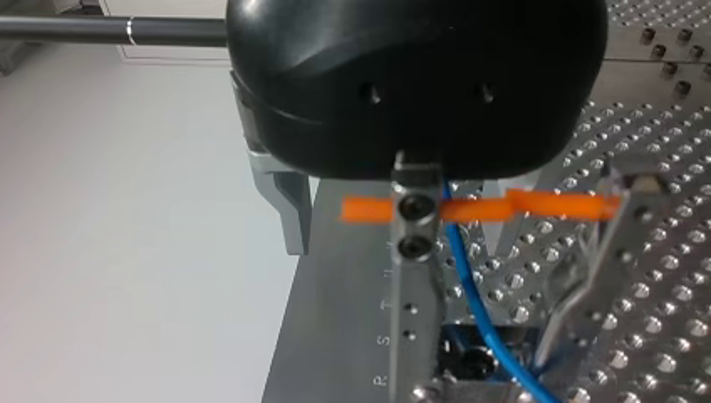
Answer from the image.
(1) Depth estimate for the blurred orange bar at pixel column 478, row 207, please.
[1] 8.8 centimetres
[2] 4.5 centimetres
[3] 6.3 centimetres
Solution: 3
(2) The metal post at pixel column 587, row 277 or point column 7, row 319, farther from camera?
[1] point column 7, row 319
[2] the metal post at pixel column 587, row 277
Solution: 1
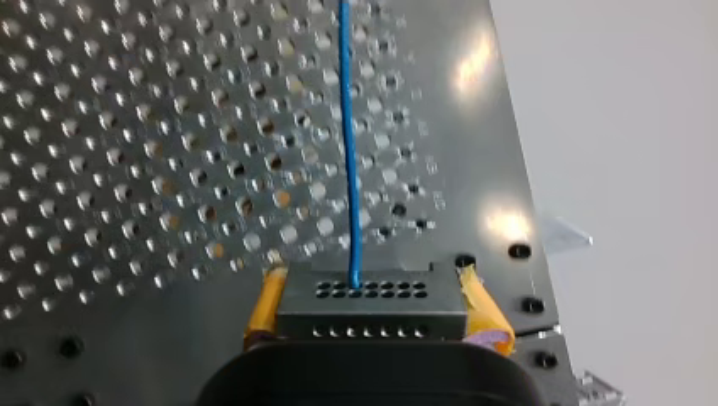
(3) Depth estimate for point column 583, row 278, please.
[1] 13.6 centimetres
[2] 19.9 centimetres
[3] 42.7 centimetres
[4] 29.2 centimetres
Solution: 4
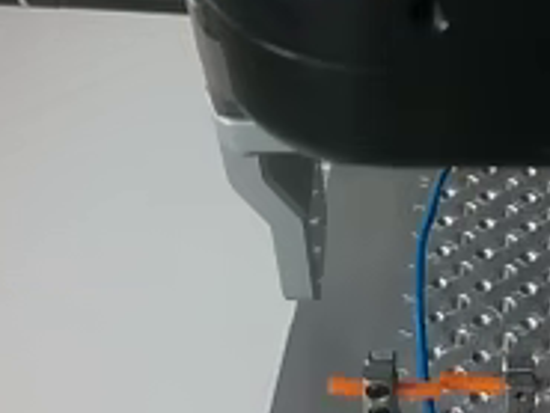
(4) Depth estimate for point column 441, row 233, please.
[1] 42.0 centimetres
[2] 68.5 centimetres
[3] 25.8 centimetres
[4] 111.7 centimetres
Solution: 1
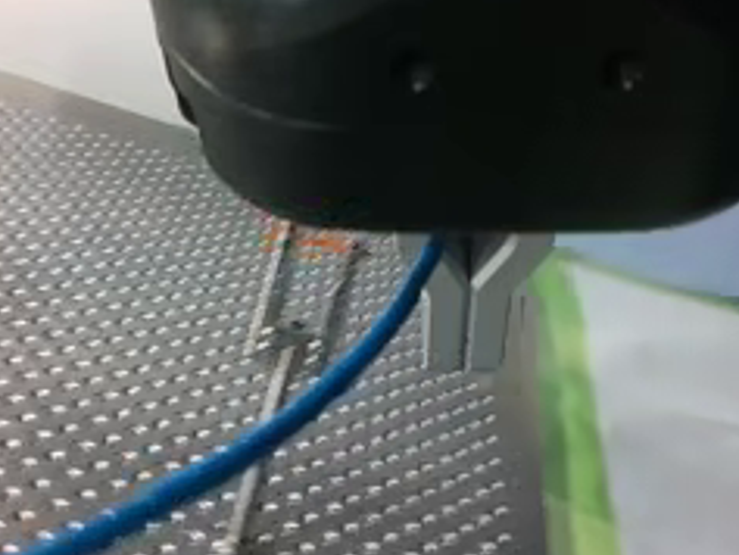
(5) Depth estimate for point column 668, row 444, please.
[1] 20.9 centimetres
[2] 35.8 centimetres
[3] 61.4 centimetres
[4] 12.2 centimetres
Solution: 3
